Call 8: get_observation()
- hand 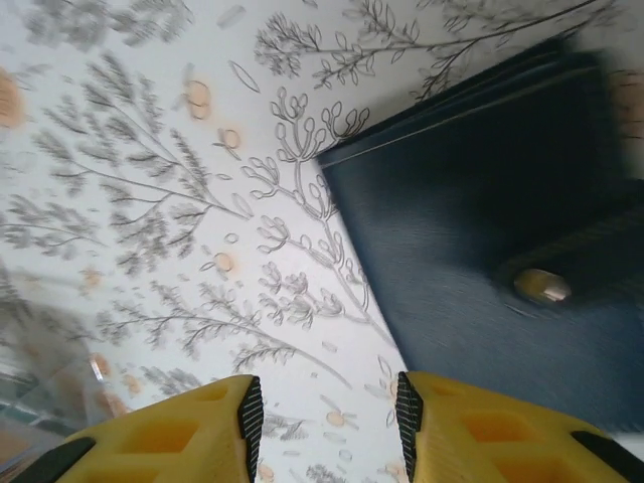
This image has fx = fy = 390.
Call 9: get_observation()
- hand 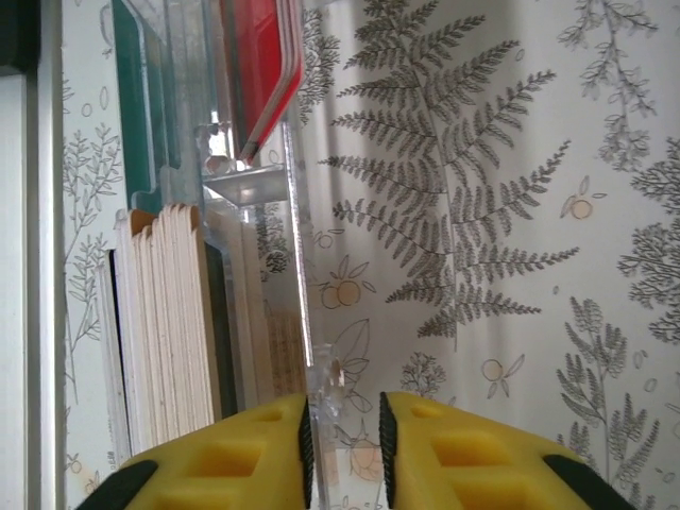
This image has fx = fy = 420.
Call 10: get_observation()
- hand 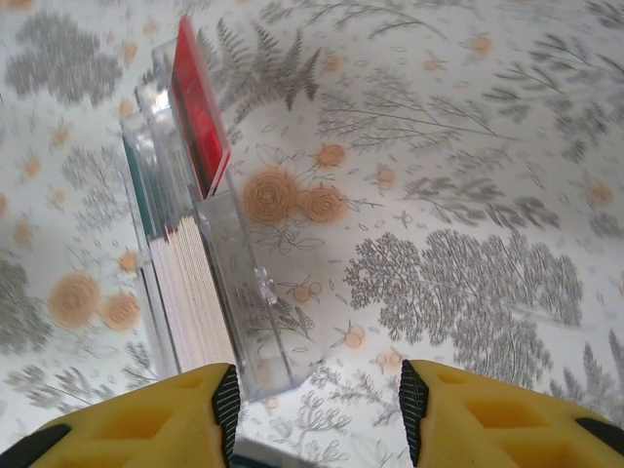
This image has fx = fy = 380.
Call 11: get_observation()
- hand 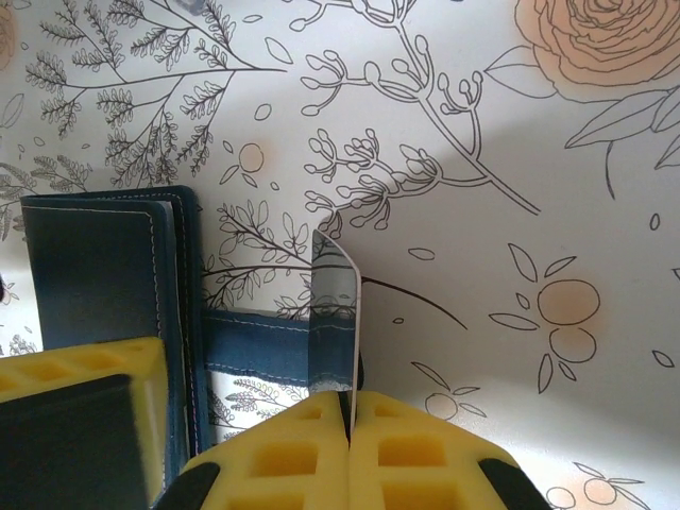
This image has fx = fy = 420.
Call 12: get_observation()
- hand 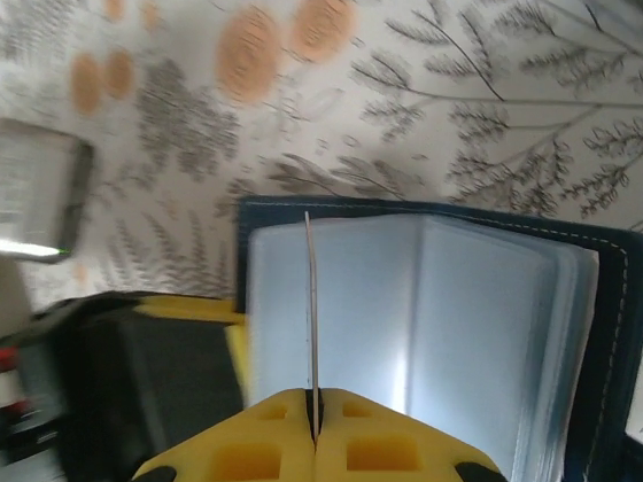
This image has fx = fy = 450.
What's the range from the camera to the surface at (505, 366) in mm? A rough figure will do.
134
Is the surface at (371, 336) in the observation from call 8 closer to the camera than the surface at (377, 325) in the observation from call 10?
yes
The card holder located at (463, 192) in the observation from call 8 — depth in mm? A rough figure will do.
113
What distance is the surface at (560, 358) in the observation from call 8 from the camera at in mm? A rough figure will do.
119
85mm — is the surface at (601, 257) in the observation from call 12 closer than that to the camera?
no
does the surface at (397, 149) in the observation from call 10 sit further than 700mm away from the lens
no
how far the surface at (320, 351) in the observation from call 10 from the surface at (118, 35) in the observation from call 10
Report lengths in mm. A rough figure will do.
330
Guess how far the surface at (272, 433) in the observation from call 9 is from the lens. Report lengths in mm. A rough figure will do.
72
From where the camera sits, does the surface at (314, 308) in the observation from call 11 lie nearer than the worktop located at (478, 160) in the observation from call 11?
no
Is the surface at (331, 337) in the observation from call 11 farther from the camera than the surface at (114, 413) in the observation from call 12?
no
